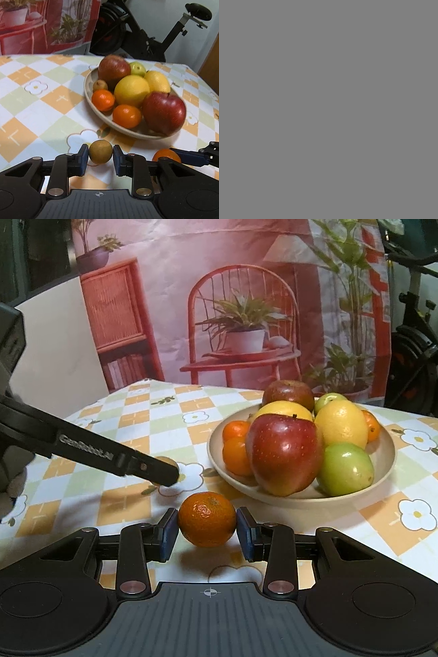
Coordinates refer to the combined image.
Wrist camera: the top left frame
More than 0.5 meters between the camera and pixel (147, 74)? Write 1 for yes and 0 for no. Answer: 0
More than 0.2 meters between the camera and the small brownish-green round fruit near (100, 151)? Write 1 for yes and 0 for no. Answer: 0
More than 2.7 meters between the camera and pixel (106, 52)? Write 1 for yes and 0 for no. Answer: 0
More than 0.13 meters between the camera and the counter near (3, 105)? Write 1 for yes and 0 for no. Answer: 1
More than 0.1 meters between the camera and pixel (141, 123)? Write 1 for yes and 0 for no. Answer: 1
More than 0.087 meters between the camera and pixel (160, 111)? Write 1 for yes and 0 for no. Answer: 1
